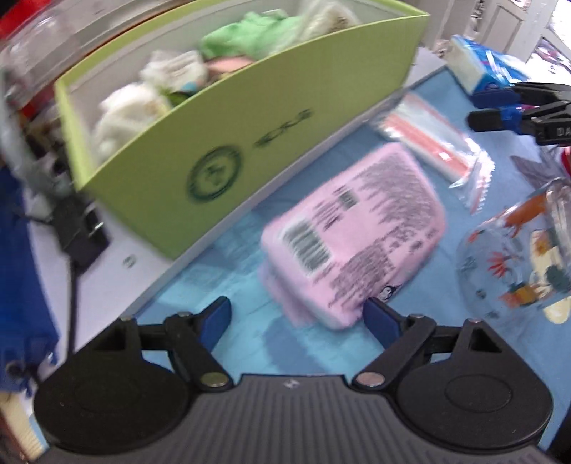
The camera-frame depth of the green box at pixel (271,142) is 149 millimeters.
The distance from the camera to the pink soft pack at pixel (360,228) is 144 millimeters.
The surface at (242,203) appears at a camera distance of 172 millimeters.
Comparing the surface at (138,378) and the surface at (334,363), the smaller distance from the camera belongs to the surface at (138,378).
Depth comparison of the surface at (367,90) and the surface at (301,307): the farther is the surface at (367,90).
